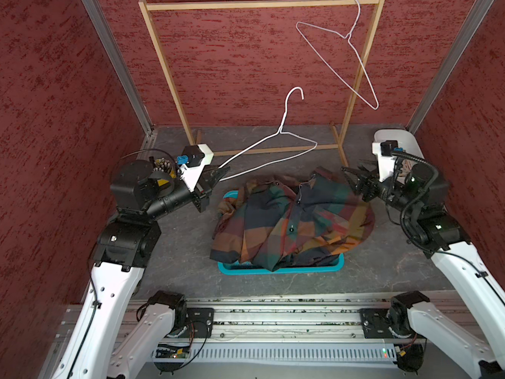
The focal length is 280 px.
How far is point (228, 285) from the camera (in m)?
0.822
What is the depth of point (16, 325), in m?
0.617
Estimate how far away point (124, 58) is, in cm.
100.5
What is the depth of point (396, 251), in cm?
89.1
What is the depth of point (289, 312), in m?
0.784
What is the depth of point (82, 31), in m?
0.827
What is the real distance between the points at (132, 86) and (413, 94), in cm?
113.3
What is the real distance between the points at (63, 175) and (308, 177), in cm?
68.4
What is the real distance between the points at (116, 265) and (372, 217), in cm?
66.5
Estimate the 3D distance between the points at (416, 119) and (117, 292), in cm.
122.7
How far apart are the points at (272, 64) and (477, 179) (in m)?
0.788
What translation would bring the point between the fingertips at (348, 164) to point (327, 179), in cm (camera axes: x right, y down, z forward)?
-3.8, 4.4, 7.1
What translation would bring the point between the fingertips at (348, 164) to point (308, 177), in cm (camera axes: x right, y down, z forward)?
-9.2, 4.1, 9.7
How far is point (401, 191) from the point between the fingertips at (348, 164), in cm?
15.2
